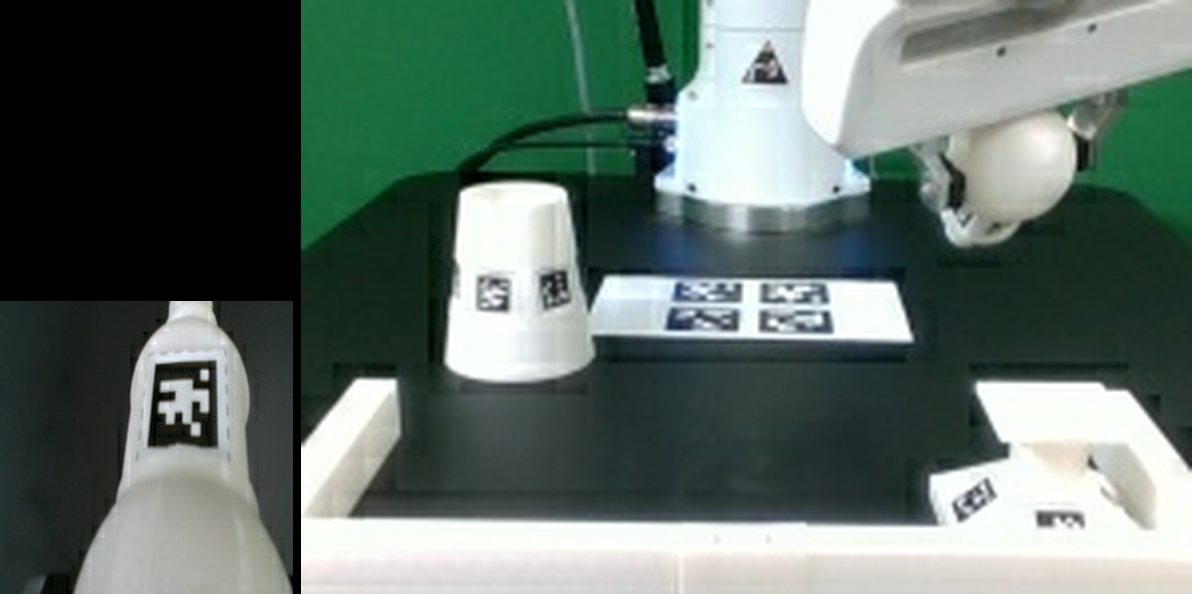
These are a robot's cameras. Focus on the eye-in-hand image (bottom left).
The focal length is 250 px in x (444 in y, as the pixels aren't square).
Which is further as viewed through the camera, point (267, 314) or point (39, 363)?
point (267, 314)

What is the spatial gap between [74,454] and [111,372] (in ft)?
0.158

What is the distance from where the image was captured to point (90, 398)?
0.210m

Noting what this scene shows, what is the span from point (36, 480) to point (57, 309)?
0.077 meters

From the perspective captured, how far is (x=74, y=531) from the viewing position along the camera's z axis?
0.209m

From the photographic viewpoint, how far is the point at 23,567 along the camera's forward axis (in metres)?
0.204

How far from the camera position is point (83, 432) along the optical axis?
8.23 inches

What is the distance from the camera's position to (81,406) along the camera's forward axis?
8.21 inches

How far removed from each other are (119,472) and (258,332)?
14.3 cm

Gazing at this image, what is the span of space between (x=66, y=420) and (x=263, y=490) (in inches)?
6.93

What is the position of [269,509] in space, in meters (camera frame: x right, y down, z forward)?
(0.114, 0.032, 0.231)

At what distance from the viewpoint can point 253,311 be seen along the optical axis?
0.746 ft

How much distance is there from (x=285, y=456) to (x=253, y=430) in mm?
35

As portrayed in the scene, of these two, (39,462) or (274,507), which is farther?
(274,507)

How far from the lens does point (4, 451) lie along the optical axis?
0.202 meters

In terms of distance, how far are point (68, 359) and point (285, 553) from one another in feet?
0.712

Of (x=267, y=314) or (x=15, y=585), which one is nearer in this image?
(x=15, y=585)

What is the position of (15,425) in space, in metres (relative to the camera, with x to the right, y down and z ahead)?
(-0.101, -0.009, 0.203)

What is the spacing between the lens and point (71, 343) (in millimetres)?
207

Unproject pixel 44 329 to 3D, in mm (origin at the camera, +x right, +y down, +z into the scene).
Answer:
(-80, -52, 205)

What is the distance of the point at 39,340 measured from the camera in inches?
8.05
